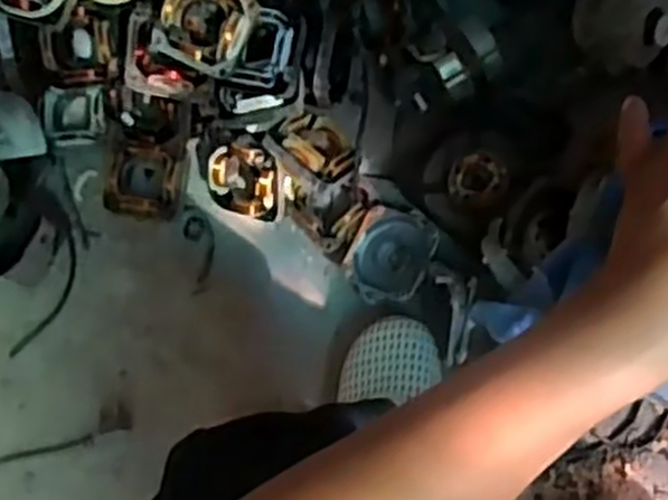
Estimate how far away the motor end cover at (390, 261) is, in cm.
87.5
